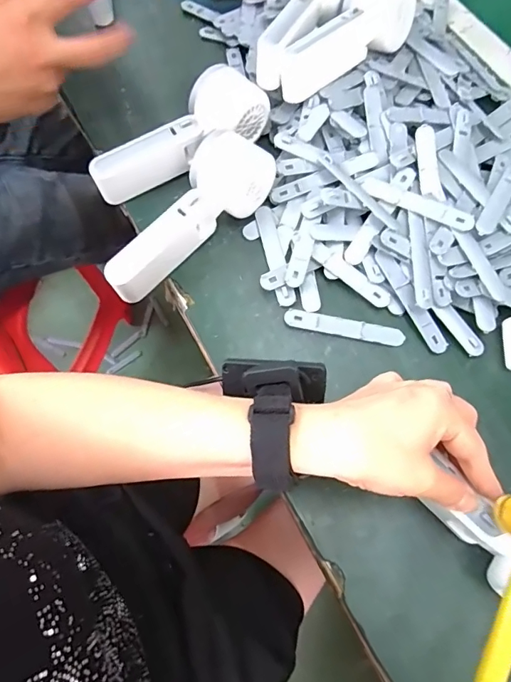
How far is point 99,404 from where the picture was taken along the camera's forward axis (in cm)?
28.0

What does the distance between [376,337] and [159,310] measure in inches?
36.27

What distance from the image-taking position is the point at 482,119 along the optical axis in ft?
1.424

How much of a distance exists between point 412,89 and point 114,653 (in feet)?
1.678

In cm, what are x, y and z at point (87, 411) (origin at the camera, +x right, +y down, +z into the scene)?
(-10.1, 4.2, 27.8)

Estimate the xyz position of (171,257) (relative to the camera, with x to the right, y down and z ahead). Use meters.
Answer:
(-0.068, -0.068, 0.374)

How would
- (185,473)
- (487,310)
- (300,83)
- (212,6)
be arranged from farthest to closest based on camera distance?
1. (212,6)
2. (300,83)
3. (487,310)
4. (185,473)

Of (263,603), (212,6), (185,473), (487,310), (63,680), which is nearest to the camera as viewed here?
(63,680)

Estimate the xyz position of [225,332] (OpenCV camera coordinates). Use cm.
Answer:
(-2.4, -0.7, 37.2)

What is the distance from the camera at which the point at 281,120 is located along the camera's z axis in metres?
0.429

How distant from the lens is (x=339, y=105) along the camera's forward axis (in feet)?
1.370

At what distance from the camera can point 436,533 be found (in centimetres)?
32.4

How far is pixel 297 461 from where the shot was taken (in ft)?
0.816

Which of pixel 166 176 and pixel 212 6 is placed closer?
pixel 166 176

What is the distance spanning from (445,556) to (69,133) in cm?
81.3

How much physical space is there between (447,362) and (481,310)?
0.159 ft

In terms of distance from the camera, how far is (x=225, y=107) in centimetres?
39.8

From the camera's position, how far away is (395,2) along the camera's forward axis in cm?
42.8

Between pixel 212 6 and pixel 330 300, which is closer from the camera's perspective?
pixel 330 300

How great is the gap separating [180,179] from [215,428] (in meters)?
0.258

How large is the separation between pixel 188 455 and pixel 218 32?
46.2cm

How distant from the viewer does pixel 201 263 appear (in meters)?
0.395

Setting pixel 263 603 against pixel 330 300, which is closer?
pixel 330 300
